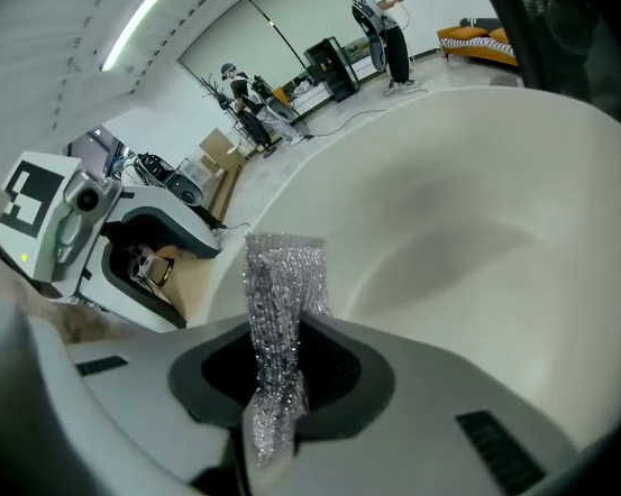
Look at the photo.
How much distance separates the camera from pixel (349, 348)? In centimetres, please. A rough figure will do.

7 cm

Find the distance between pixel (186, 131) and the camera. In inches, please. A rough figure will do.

97 in

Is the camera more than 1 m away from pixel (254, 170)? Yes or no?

yes

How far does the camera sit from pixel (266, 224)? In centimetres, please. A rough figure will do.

12 cm

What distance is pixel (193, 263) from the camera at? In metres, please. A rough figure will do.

0.12 m

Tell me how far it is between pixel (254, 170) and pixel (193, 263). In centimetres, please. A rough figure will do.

318 cm

